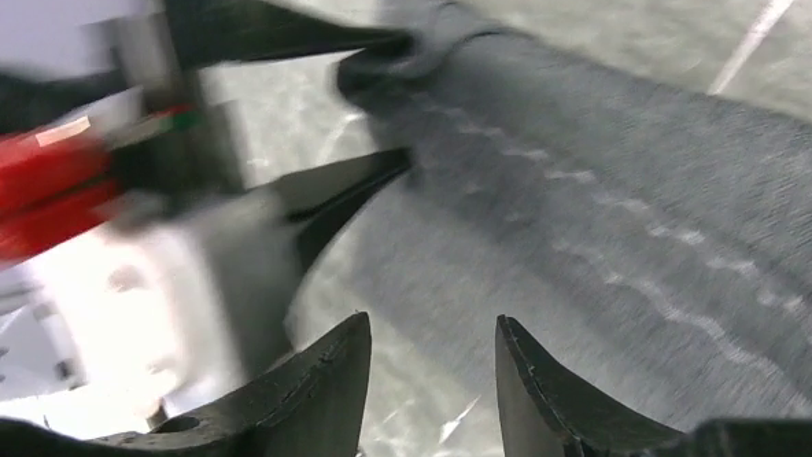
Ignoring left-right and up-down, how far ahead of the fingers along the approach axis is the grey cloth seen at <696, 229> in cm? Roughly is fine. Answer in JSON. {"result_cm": 4}
